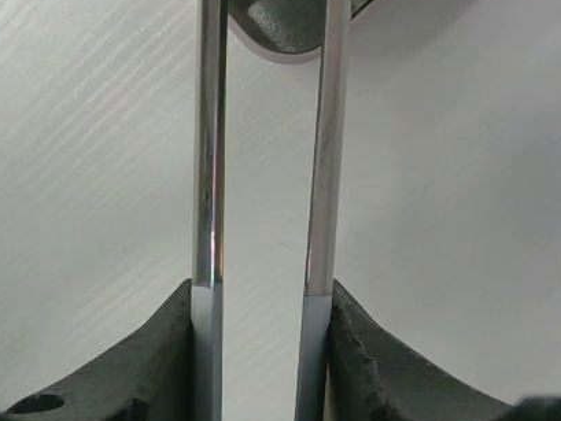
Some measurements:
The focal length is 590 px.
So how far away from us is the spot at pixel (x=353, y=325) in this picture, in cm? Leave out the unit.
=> 10.8
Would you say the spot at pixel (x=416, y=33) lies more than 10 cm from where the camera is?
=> Yes
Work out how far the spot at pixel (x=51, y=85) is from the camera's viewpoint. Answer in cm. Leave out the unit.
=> 22.7
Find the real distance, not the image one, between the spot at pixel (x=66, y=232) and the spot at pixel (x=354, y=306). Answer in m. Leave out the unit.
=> 0.161
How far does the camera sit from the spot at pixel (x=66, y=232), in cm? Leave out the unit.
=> 24.3
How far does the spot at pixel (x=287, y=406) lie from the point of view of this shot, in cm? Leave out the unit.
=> 26.5
